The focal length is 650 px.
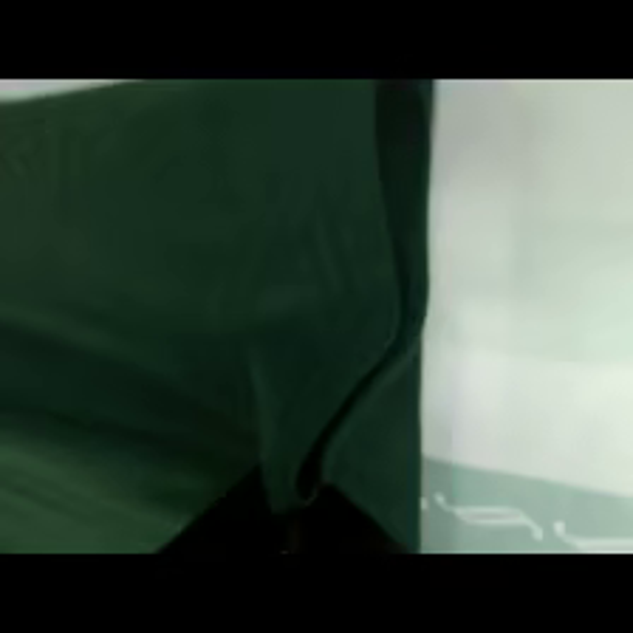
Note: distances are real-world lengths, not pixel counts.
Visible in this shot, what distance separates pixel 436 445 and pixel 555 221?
0.268 feet

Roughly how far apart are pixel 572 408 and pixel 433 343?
41 mm

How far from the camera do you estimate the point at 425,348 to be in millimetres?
189

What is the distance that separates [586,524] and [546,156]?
11.2cm

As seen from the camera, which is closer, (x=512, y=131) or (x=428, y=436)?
(x=512, y=131)

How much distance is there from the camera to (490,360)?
0.593 feet

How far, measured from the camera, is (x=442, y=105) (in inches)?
5.99

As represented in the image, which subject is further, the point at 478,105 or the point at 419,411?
the point at 419,411

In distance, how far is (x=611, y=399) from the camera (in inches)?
6.69

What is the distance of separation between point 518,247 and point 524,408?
49mm

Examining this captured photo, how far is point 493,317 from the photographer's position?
6.84 inches

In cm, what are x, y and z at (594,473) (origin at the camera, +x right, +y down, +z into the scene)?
(9.1, 3.5, 18.4)

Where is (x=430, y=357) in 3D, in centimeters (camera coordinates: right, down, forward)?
(4.6, 0.2, 19.0)

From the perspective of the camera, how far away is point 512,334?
0.569 ft

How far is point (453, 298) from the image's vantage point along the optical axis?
176 millimetres

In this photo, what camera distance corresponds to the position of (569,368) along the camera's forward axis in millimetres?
171

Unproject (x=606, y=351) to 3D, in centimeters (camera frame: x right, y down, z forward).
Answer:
(8.4, 0.0, 16.4)

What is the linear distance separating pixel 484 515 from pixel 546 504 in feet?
0.07

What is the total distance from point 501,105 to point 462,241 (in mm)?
34

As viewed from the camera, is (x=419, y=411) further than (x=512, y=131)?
Yes

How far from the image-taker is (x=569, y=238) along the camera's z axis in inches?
6.05
